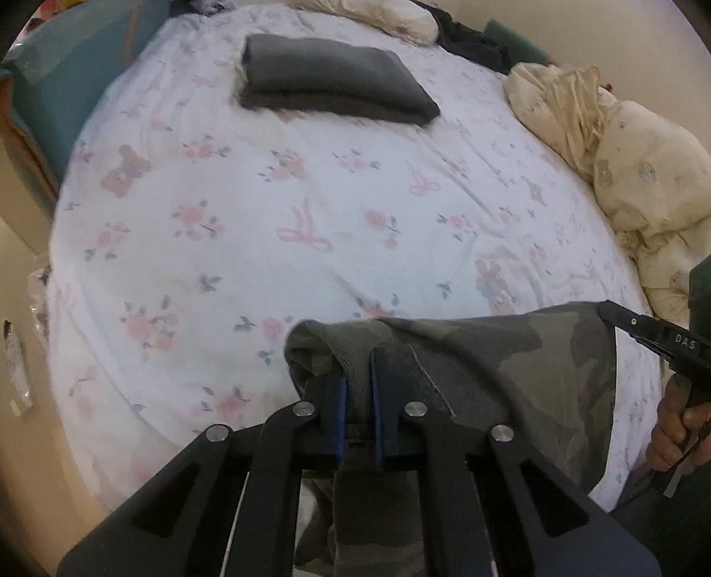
<question>Could you estimate how far the point at (580, 200) is from the camera? No need to be exact.</question>
<answer>approx. 46 centimetres</answer>
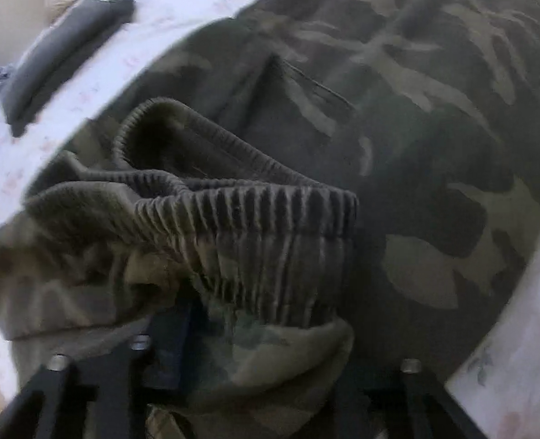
<question>Could you estimate how far the point at (298, 150) is from the camera? No need to be exact.</question>
<answer>approx. 14 centimetres</answer>
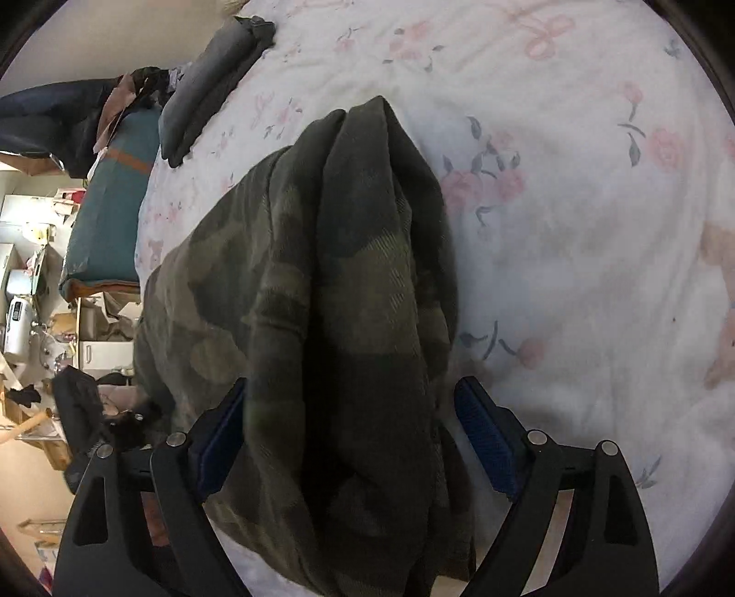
<question>Could you estimate how far the point at (225, 111) is from the camera? No need to be exact.</question>
<answer>approx. 28 centimetres</answer>
